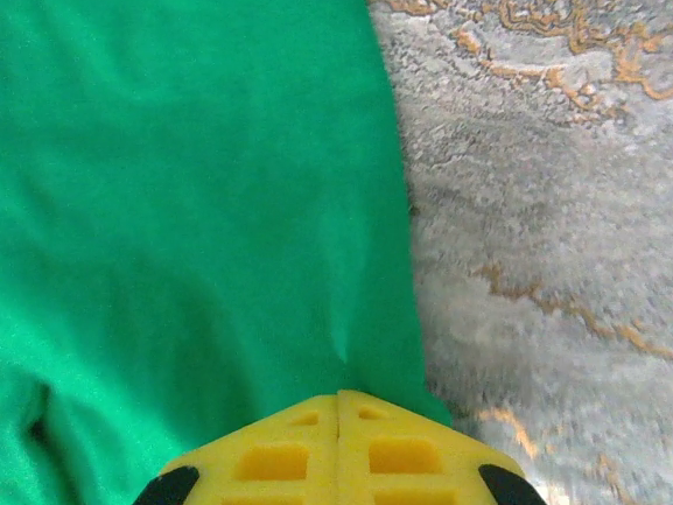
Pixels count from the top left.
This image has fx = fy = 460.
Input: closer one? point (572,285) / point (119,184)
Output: point (572,285)
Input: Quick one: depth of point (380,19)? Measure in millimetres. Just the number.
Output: 93
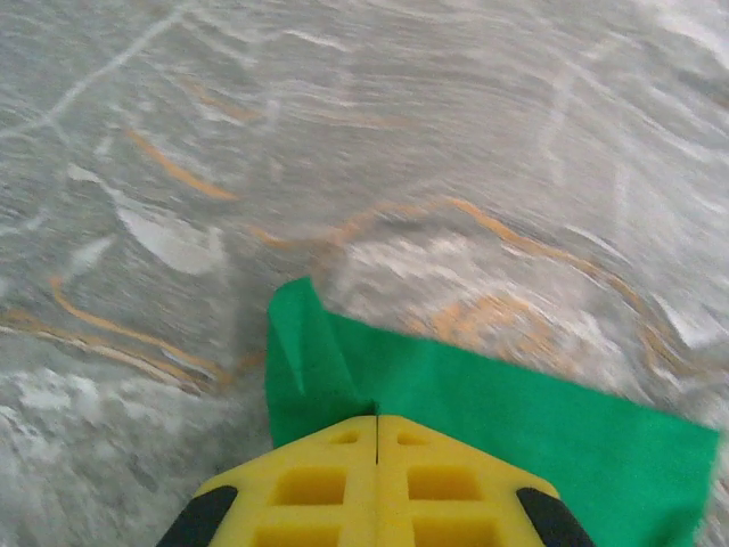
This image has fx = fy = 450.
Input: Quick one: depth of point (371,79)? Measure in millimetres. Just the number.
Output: 125
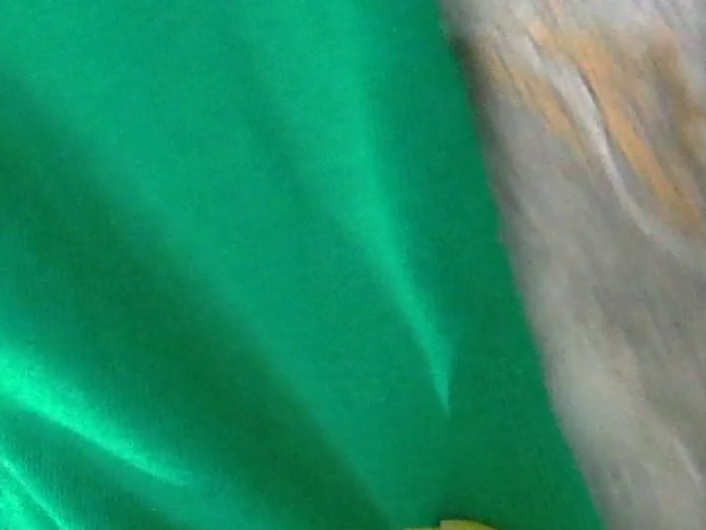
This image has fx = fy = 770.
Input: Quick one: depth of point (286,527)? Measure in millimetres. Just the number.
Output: 110
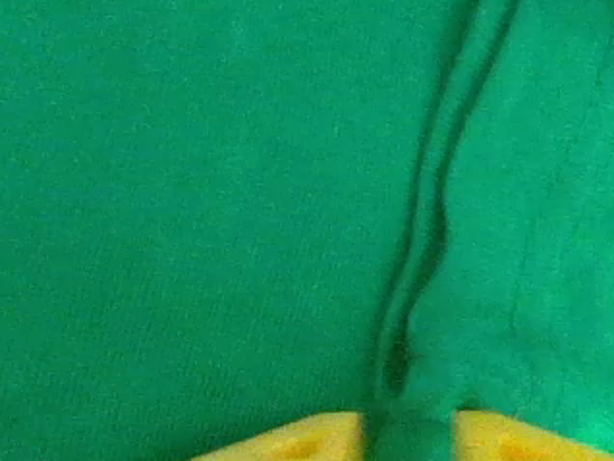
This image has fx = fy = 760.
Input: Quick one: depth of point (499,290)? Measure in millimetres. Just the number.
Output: 97
